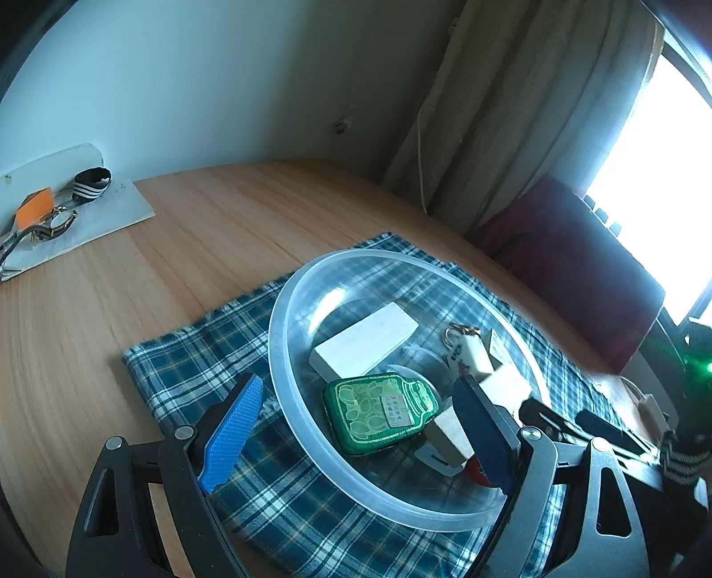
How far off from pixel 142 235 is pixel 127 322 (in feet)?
0.344

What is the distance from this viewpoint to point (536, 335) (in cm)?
32.1

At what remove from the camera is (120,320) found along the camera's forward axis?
13.0cm

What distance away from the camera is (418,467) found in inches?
5.46

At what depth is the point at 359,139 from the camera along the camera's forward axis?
57.4cm

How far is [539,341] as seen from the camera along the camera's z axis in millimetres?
314

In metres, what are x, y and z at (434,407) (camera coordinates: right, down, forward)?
(0.047, 0.062, 0.149)

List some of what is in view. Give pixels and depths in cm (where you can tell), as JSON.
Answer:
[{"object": "flat white board", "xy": [96, 222]}, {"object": "wood table", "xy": [187, 249], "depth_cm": 20.1}]

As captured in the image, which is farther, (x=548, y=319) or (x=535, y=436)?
(x=548, y=319)

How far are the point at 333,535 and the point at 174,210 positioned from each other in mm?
309

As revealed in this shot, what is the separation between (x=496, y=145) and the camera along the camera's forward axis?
51.5 cm

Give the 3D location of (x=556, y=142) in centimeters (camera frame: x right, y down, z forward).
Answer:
(46.1, -36.8, 42.0)

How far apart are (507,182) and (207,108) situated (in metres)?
0.632

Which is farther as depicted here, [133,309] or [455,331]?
[455,331]

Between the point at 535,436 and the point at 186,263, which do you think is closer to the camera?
the point at 535,436

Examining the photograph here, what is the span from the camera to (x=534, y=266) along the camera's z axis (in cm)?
51.2

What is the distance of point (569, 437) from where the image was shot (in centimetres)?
9.5

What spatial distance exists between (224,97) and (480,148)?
58.6 cm
